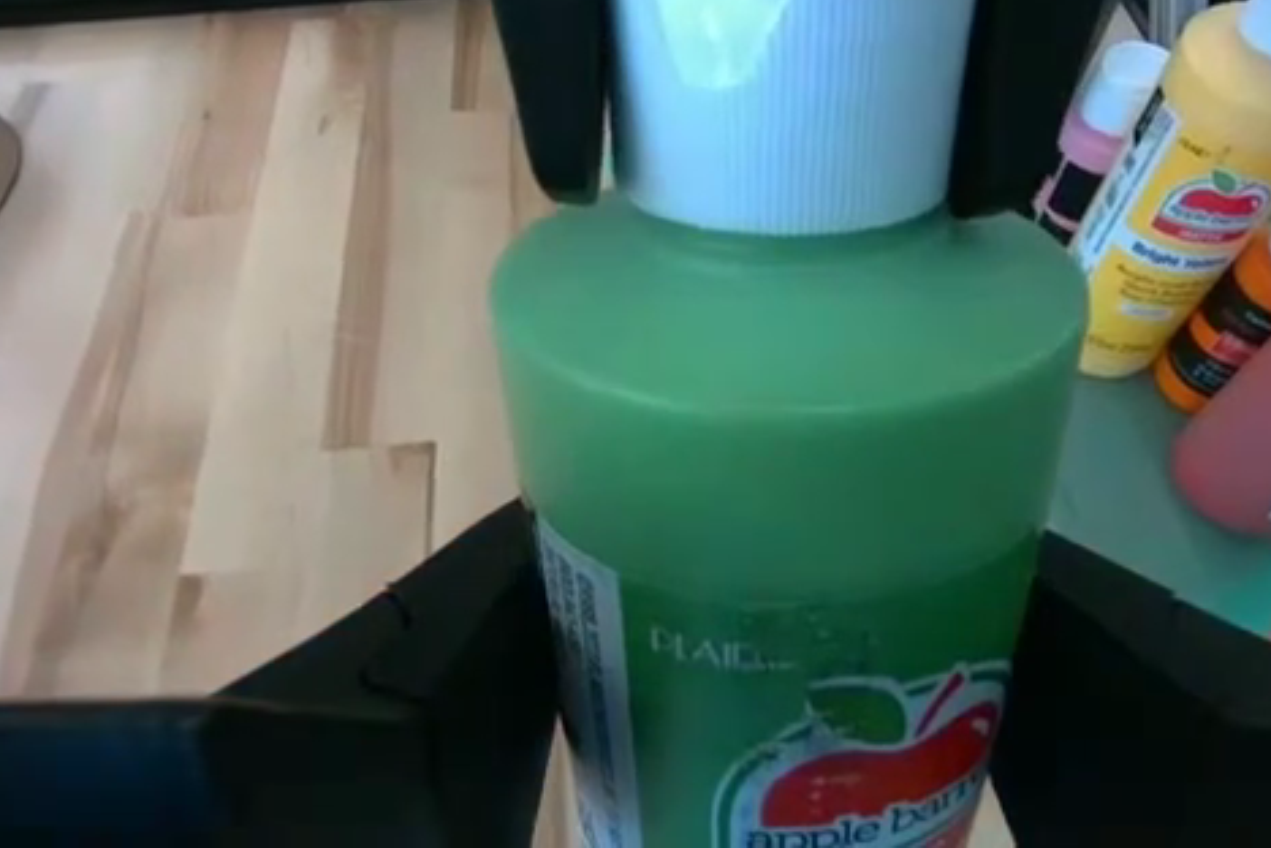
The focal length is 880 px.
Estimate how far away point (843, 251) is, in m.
0.06
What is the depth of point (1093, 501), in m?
0.32
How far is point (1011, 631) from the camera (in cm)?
7.5
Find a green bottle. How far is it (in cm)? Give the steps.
Position in the image: (788, 343)
Endpoints: (501, 361), (1074, 361)
Span in pixels = 1074 − 501 = 573 px
Real span ≈ 4.1 cm
Distance from the camera = focal length × real span ÷ span in pixels = 880 × 4.1 ÷ 573 = 6.3 cm
